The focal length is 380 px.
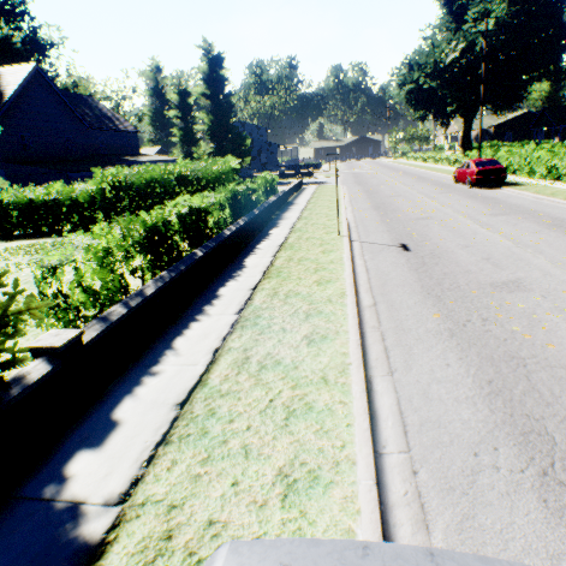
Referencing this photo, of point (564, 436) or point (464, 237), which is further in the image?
point (464, 237)

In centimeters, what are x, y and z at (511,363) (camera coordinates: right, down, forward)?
(296, 103, 512)

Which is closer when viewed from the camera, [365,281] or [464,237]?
[365,281]

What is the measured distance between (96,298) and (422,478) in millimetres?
5254

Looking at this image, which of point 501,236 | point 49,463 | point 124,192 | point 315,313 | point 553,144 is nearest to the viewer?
point 49,463

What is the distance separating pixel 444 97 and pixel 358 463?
56.7 m

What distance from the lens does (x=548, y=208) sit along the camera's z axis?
15208 mm

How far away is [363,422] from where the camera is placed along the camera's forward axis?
410cm

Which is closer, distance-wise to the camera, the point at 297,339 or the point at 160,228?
the point at 297,339

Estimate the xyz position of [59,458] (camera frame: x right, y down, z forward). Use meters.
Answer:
(-2.24, 1.75, 3.92)

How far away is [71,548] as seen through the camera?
300 centimetres

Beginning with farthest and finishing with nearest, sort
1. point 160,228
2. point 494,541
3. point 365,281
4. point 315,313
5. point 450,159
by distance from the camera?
1. point 450,159
2. point 365,281
3. point 160,228
4. point 315,313
5. point 494,541

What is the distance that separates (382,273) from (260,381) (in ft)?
16.8

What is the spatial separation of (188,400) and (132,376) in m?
1.11

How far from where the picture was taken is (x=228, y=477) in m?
3.53

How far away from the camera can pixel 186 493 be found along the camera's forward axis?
3404 mm

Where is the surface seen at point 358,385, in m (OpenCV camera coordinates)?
(0.91, 1.21, 4.72)

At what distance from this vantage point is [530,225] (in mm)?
12589

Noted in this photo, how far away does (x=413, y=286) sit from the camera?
8.07 metres

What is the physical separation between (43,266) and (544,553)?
20.9 feet

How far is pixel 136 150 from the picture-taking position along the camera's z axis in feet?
144

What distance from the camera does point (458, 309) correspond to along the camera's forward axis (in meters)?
6.83

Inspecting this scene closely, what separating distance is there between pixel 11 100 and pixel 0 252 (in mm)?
18230
